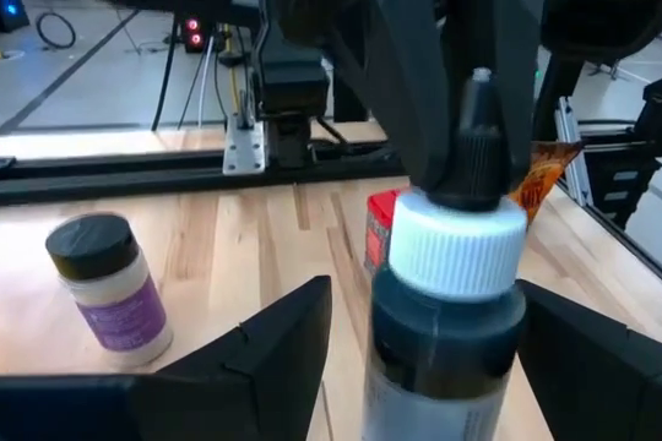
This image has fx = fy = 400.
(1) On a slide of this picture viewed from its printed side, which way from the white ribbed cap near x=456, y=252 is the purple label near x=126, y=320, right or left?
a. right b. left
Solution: b.
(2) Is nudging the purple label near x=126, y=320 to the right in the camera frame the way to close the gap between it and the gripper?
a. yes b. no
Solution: a.
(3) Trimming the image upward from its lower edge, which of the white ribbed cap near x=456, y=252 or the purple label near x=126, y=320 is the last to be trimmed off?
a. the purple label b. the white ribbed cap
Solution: b.
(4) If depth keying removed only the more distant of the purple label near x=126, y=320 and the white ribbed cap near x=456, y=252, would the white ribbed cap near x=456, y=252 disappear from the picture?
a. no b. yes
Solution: a.
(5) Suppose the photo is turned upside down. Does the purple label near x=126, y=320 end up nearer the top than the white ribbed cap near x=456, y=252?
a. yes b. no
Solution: a.
